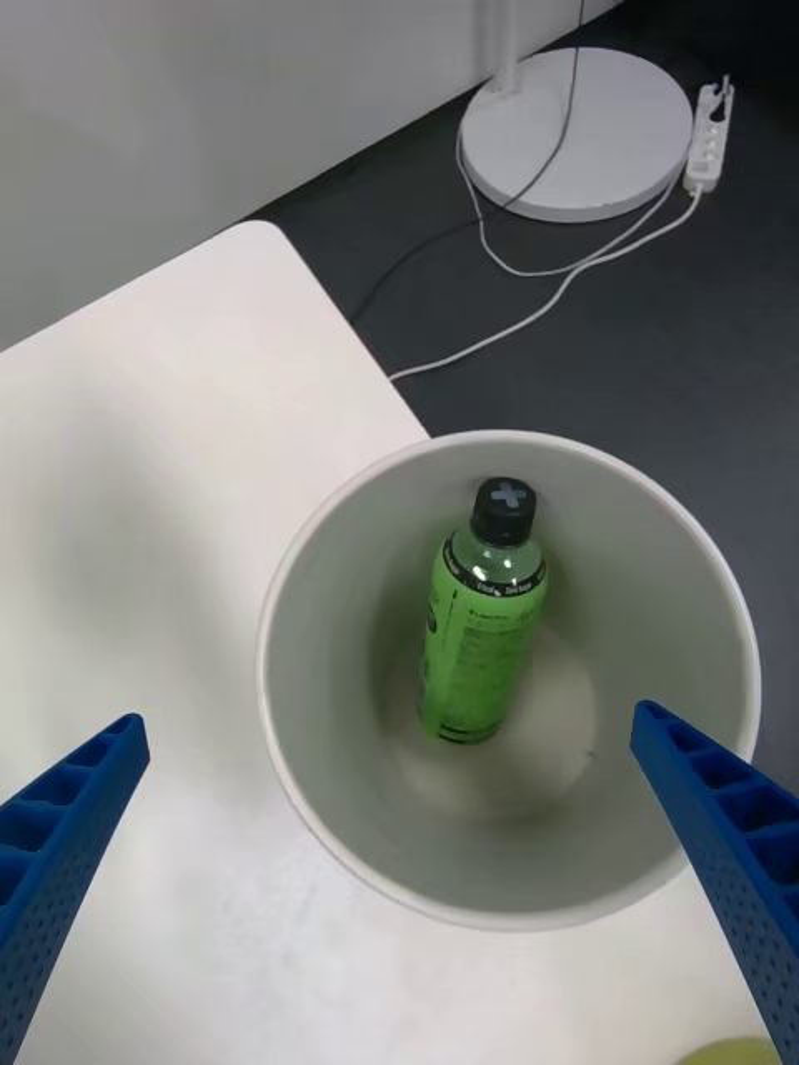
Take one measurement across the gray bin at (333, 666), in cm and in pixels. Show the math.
Actual span ≈ 20.5 cm
Edge pixels: (374, 886), (634, 471)
Apparent span = √((634 - 374)² + (886 - 471)²) = 490 px
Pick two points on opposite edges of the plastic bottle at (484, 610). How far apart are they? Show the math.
Actual span ≈ 5.9 cm
Edge pixels: (430, 603), (539, 618)
Apparent span = √((539 - 430)² + (618 - 603)²) = 110 px
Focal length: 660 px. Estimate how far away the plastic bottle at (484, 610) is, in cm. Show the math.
Depth = focal length × actual span / apparent span = 660 × 5.9 / 110 = 35.4 cm
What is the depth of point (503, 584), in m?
0.319
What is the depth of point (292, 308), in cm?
65.5
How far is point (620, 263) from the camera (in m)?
1.514
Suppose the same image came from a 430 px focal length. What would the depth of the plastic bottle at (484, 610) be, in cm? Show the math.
Depth = focal length × actual span / apparent span = 430 × 5.9 / 110 = 23.1 cm
